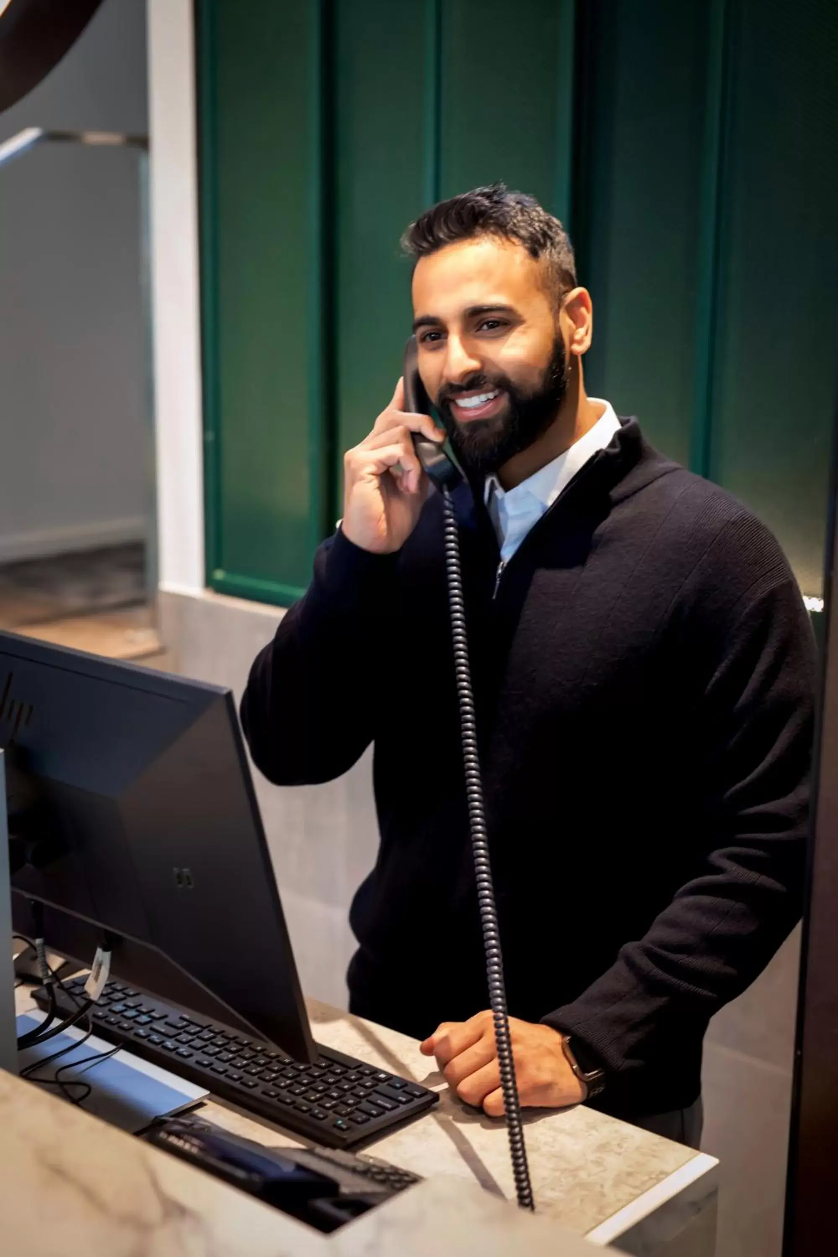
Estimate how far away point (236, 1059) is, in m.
1.444
